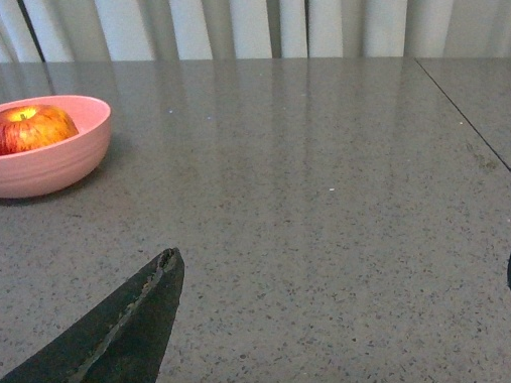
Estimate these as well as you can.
For alignment with the bowl at 38,166, what lateral step should the arm take? In meters, please. Answer in a sentence.
=> The left-right offset of the bowl at 38,166 with respect to the end effector is 0.206 m to the left.
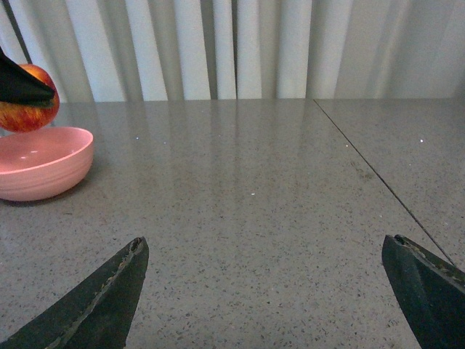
For alignment with the apple at 27,118, what lateral step should the arm take? In meters, please. Answer in a sentence.
=> The left-right offset of the apple at 27,118 with respect to the end effector is 0.210 m to the left.
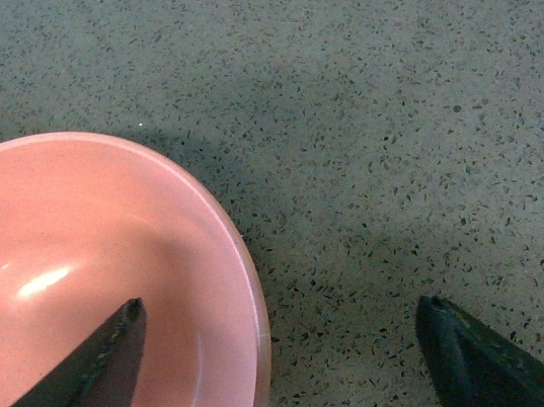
For alignment with the deep pink bowl at 33,262, what lateral step should the arm take? In meters, please. Answer in a sentence.
=> The left-right offset of the deep pink bowl at 33,262 with respect to the end effector is 0.086 m to the left.
